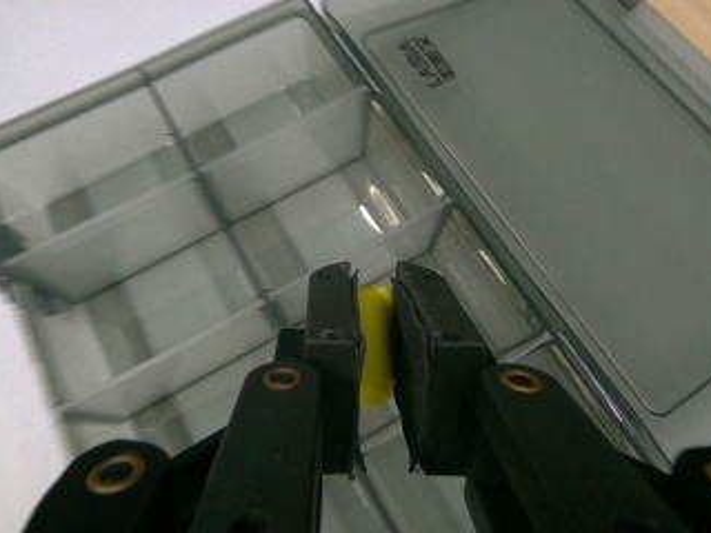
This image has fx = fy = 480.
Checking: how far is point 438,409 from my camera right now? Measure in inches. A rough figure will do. around 3 inches
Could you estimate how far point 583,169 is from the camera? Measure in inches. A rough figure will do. around 8 inches
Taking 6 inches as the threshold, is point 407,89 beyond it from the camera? yes
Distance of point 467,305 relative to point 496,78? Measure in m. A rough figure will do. around 0.10 metres
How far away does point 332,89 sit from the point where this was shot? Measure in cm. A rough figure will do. around 21 centimetres
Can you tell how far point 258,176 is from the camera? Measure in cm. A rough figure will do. around 17 centimetres
